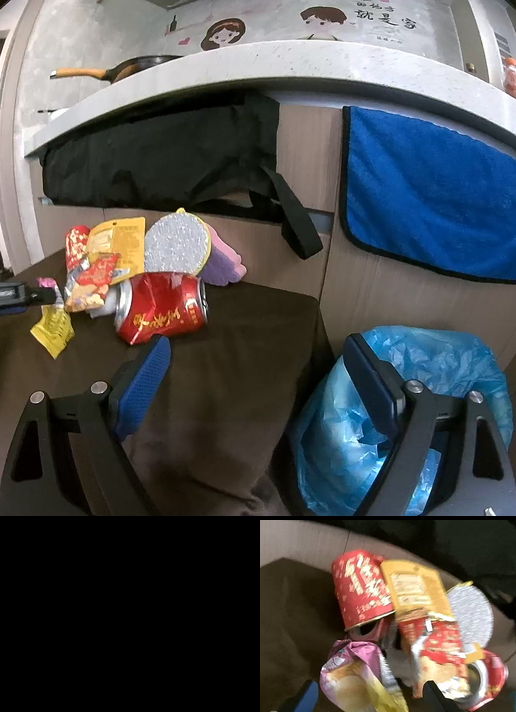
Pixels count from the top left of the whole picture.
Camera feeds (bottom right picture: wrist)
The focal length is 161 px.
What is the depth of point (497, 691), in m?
0.165
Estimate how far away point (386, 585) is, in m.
0.171
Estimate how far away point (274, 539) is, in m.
0.299
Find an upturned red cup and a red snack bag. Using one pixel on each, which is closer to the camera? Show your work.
Upturned red cup: at (361, 589), depth ≈ 16.1 cm
Red snack bag: at (439, 662), depth ≈ 13.6 cm
Comparison: 13.6 < 16.1
Answer: red snack bag
